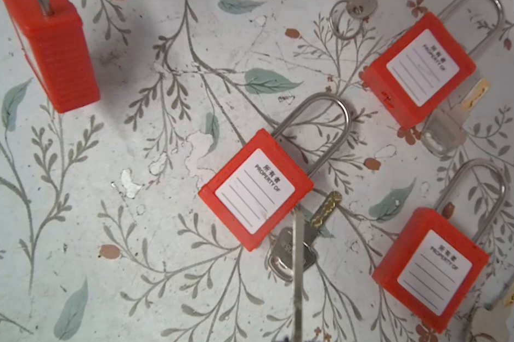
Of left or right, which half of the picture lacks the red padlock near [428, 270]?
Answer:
left
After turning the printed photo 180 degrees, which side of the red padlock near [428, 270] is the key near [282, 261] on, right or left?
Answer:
right
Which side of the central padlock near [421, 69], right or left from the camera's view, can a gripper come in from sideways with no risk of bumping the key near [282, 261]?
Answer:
right
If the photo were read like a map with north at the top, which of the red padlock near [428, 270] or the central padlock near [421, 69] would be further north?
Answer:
the central padlock
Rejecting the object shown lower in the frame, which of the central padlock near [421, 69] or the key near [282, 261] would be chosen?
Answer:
the central padlock
